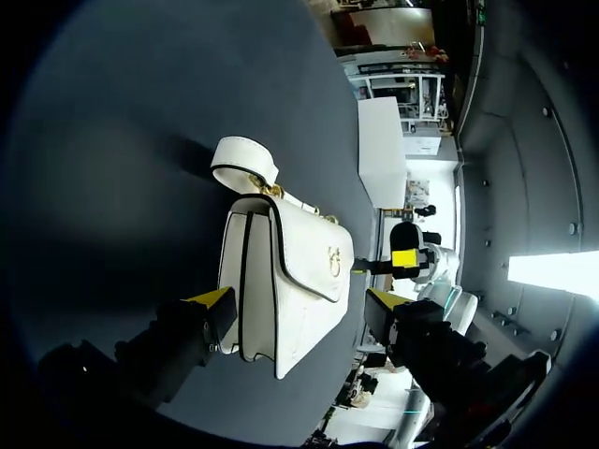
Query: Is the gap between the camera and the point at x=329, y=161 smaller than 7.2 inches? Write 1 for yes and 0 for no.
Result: 0
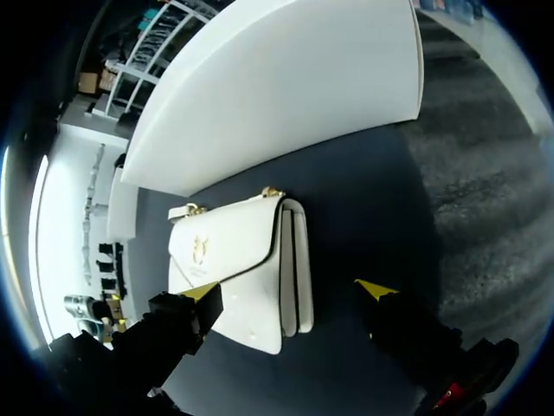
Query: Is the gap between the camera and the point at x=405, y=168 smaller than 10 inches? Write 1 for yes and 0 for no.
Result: 1
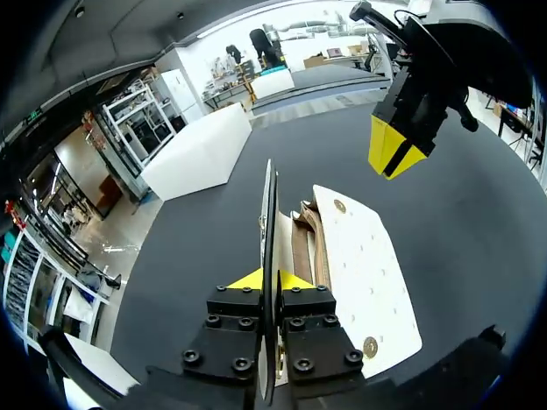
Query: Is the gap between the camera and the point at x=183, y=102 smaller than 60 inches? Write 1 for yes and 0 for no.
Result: 0
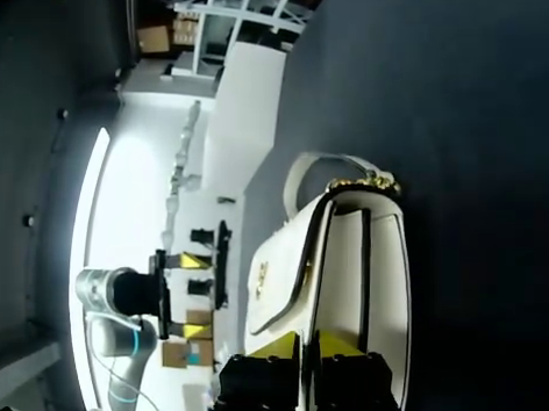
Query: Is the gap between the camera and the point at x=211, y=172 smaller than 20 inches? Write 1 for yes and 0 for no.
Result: 0
